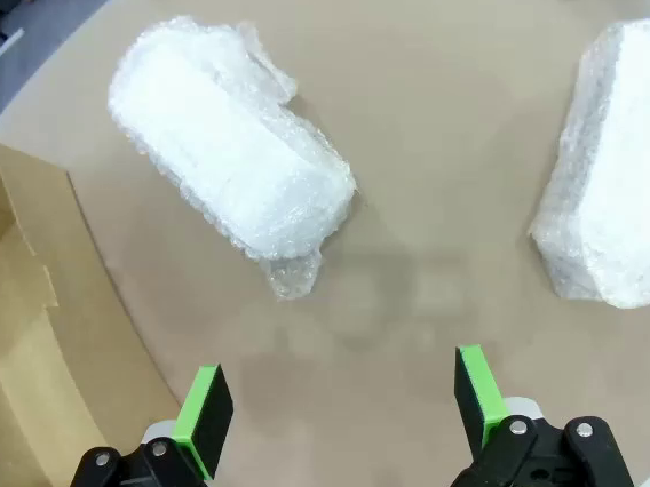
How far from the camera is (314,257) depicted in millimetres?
243

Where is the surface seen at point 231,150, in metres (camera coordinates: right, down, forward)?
(-0.042, -0.042, 0.183)

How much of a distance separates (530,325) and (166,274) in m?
0.239

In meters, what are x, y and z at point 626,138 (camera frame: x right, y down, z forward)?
(0.143, -0.050, 0.157)

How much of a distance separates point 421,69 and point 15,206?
279 millimetres

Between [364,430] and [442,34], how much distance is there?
267 millimetres

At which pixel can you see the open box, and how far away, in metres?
[12, 346], 0.290 metres

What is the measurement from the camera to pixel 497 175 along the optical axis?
0.240 metres

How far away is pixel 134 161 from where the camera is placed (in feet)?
0.945

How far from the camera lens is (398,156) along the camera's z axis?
25.3 cm

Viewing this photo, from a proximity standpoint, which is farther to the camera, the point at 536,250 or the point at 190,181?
the point at 536,250

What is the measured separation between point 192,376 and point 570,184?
256mm

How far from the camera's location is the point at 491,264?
9.26 inches

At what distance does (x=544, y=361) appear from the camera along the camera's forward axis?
0.222 metres

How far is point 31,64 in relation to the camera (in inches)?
62.27

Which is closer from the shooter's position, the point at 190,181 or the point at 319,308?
the point at 190,181

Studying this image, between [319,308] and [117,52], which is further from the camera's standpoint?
[117,52]

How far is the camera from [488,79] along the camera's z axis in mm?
248
